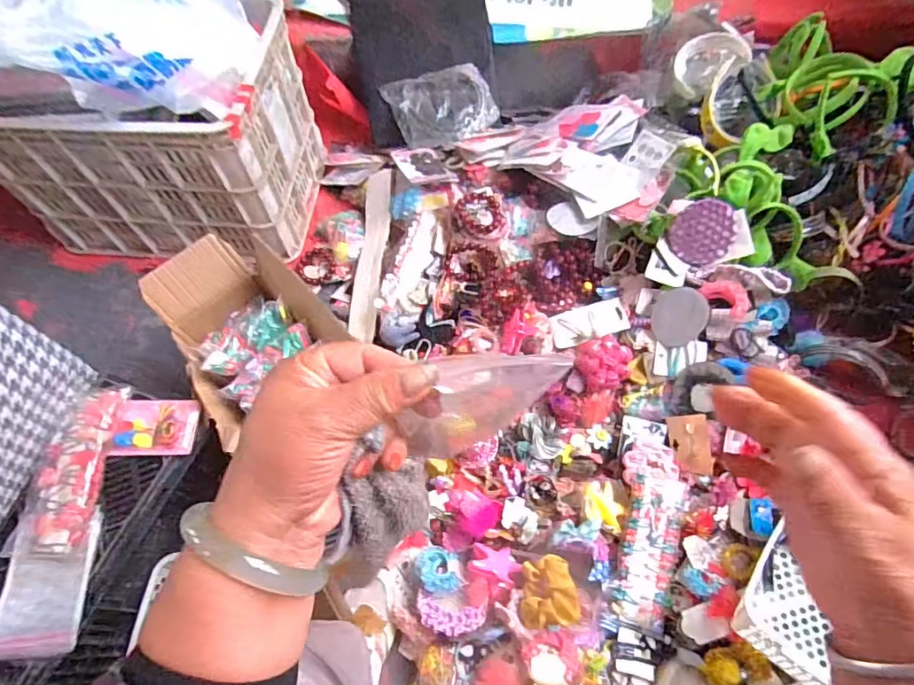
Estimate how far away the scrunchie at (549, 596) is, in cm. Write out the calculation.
Endpoints: (549, 554), (549, 628)
Physical span ≈ 10.2 cm
Span in the image = 628 - 554 = 74 px
Focal length ≈ 510 px
Depth = focal length × physical span / span in the image = 510 × 10.2 / 74 = 70.3 cm
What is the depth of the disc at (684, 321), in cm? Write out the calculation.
Endpoints: (680, 287), (680, 347)
Physical span ≈ 9.7 cm
Span in the image = 347 - 287 = 60 px
Depth = focal length × physical span / span in the image = 510 × 9.7 / 60 = 82.5 cm
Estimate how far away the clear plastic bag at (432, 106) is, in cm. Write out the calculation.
Endpoints: (395, 123), (493, 98)
Physical span ≈ 20.4 cm
Span in the image = √((493 - 395)² + (123 - 98)²) = 101 px
Depth = focal length × physical span / span in the image = 510 × 20.4 / 101 = 103.0 cm
